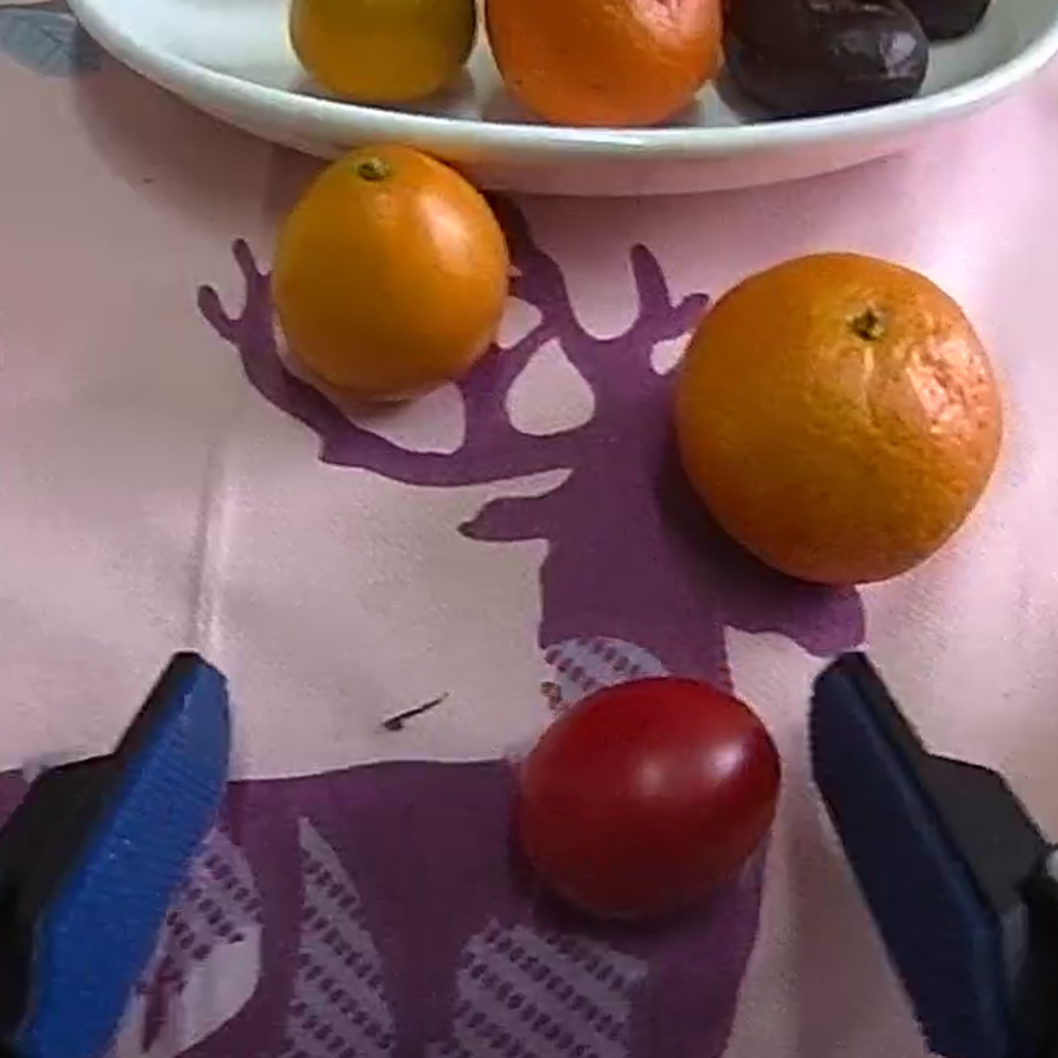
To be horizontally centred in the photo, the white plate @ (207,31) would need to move right.
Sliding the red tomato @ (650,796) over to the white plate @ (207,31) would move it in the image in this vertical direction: up.
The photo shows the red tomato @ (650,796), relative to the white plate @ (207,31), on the right.
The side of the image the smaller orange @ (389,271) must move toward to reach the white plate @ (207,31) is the left.
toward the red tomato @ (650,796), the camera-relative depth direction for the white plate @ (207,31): closer
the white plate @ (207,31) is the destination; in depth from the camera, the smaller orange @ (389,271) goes farther
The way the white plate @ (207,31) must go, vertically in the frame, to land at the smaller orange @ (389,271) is down.
